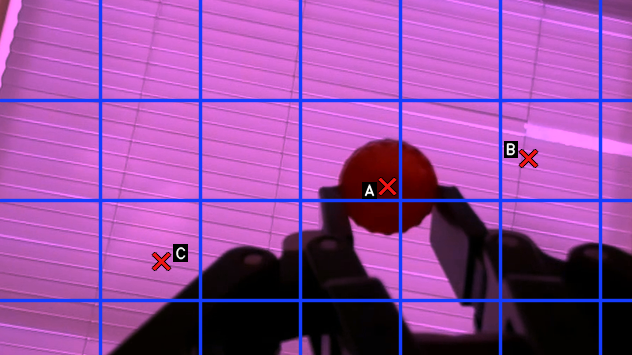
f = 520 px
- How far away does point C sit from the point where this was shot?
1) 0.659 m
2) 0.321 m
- 1
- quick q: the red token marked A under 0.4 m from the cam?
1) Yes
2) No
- 1
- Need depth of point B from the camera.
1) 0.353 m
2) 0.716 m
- 2
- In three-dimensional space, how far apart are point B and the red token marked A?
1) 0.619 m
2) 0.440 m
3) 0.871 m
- 1
